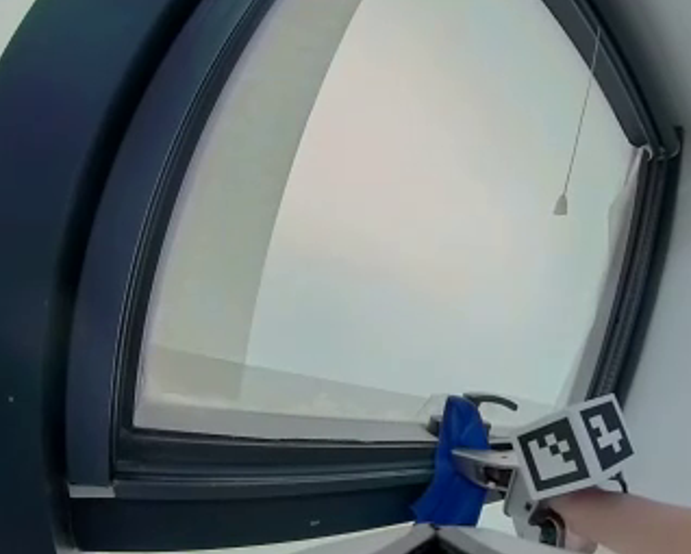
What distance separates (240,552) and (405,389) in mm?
275

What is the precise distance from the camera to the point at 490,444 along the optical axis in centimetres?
31.8

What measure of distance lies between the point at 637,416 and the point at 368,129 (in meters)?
0.744

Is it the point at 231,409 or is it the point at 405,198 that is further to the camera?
the point at 405,198

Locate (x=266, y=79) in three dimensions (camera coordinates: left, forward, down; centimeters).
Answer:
(7.7, 30.1, -18.1)

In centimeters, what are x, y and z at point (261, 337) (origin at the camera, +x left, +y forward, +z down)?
(8.0, 31.3, 5.5)

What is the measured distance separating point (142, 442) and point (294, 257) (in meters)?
0.201

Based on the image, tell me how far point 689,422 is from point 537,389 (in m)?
0.346

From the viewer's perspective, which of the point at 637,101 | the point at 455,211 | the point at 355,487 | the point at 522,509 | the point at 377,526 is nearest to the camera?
the point at 522,509

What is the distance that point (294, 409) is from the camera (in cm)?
32.8

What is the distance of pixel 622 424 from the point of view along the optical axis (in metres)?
0.189

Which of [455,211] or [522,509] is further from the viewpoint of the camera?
[455,211]

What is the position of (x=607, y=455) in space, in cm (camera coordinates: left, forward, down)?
(-19.4, 17.0, 12.7)

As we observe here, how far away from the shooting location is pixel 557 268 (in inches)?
19.83

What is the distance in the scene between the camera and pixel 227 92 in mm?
288

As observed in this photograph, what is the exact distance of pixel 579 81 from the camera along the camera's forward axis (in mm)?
501

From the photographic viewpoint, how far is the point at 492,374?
452 mm

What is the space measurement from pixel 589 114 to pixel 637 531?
2.291ft

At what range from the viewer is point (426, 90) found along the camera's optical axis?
0.371 meters

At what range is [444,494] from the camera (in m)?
0.308

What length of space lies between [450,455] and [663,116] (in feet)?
2.789

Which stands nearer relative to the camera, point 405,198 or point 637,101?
point 405,198

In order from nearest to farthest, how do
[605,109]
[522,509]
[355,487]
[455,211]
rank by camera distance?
[522,509] → [355,487] → [455,211] → [605,109]
